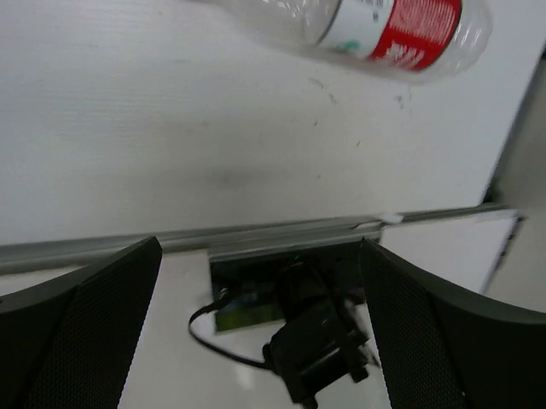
Is the bottle sitting left or right of the fingertips? Reply in plain English. Hmm, right.
what is distance of the bottle to the camera
Roughly is fine. Reply in plain English. It's about 23 cm away.
